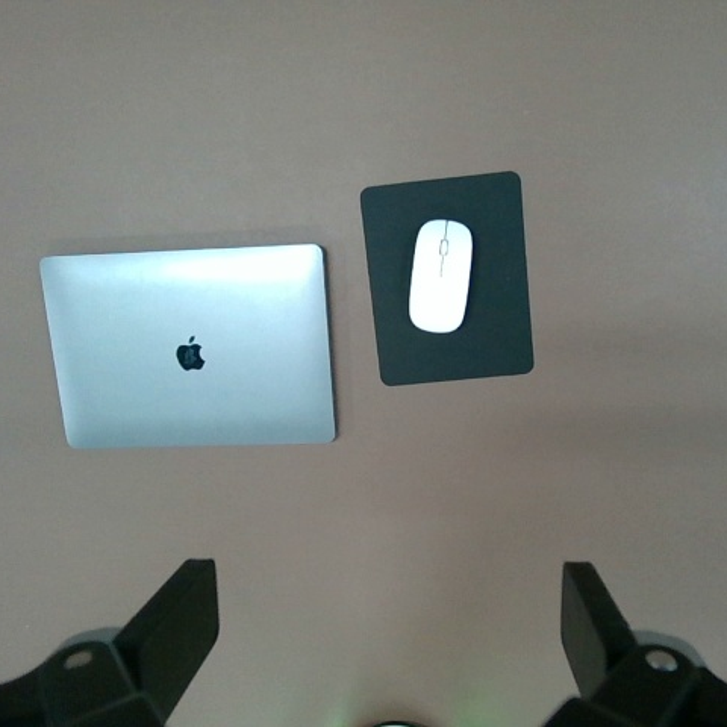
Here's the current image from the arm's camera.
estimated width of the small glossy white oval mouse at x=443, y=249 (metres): 0.057
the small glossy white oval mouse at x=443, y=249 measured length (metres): 0.115
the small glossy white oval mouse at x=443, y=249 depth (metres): 0.596
